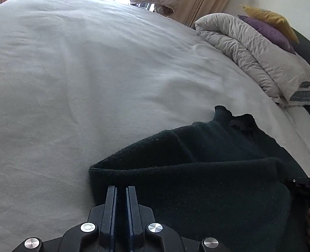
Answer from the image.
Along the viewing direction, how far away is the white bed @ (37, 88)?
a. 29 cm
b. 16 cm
b
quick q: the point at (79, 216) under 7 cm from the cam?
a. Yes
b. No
b
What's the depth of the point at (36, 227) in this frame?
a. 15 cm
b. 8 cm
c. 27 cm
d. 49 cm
b
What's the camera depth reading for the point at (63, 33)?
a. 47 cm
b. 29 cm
b
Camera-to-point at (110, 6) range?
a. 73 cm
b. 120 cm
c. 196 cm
a
